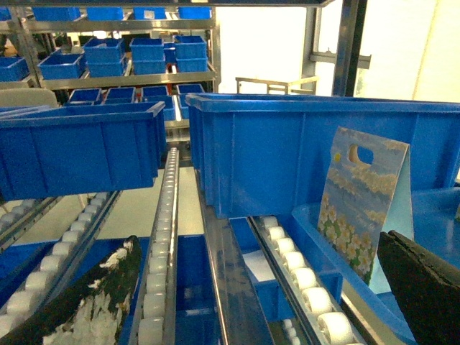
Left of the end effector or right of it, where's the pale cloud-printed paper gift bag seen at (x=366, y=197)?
Right
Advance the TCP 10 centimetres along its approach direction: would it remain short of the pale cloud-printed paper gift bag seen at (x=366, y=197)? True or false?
True
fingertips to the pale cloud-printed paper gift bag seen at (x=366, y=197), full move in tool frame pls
Right: 12.4 centimetres, then down: 9.4 centimetres, then forward: 16.5 centimetres
